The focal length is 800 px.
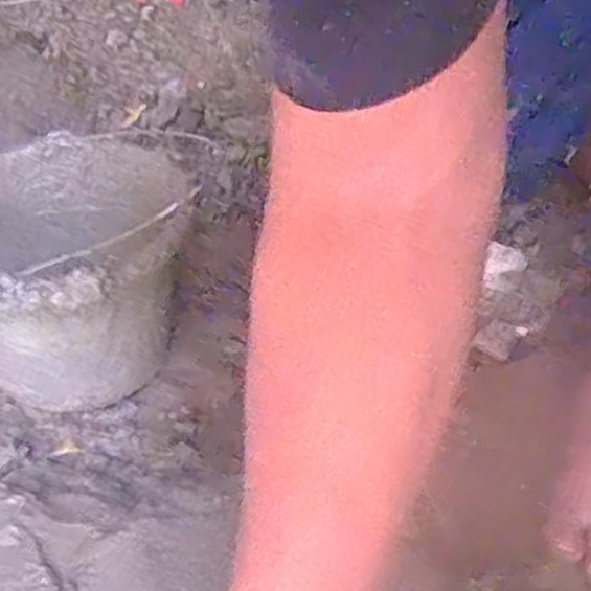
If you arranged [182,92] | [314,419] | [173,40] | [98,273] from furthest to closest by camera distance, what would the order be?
1. [173,40]
2. [182,92]
3. [98,273]
4. [314,419]

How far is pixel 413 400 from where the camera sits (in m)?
0.292

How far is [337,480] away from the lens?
0.939ft

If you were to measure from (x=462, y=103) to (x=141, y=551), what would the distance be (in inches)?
15.55

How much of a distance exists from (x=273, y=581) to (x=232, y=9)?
115.6 centimetres

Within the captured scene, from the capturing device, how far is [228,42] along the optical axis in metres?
1.211

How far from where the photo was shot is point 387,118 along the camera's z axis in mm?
270

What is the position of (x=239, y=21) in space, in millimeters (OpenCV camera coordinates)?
(-90, -418, 1254)

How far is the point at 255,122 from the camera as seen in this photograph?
1.056 meters

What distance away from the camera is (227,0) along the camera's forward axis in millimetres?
1340

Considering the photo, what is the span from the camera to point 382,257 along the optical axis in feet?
0.932

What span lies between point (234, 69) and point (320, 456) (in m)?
0.964

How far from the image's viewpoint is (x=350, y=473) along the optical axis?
287 mm

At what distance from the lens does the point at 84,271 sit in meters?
0.537

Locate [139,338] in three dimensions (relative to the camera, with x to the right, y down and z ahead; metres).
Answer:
(-0.124, 0.034, 0.623)

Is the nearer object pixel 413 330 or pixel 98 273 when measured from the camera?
pixel 413 330

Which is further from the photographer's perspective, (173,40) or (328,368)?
(173,40)

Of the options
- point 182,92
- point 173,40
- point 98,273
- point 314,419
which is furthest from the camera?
point 173,40

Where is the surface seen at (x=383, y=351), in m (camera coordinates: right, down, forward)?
(0.031, 0.021, 0.287)

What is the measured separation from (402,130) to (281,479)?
5.10 inches

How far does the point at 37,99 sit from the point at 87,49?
17.2cm
